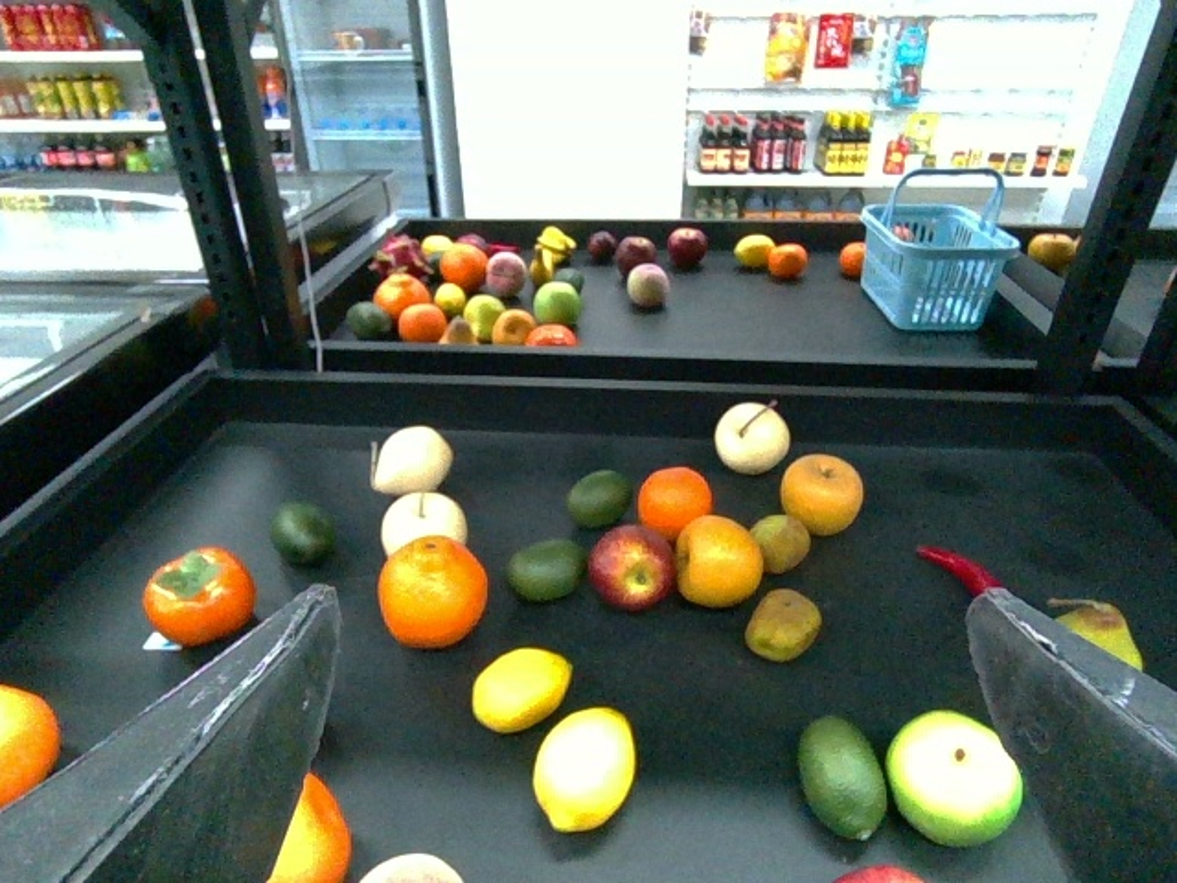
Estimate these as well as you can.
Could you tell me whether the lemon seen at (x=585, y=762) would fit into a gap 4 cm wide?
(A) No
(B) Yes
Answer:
A
